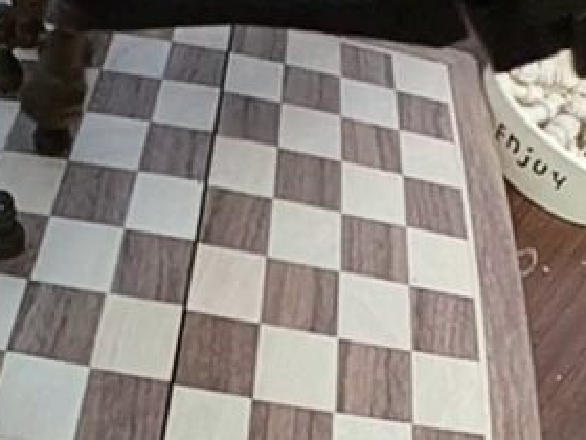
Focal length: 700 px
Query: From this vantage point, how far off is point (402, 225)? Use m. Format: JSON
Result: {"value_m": 0.305}
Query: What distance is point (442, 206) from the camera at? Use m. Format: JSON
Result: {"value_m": 0.319}
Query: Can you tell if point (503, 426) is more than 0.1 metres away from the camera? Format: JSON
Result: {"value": true}
